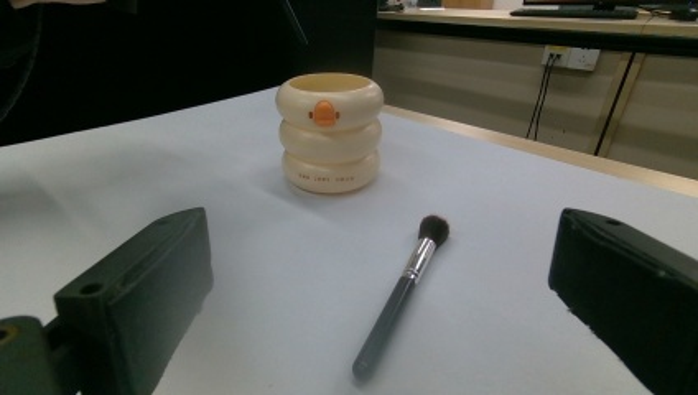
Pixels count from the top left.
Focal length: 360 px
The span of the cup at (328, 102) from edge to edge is 10 cm.
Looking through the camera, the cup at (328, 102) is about 30 cm away.
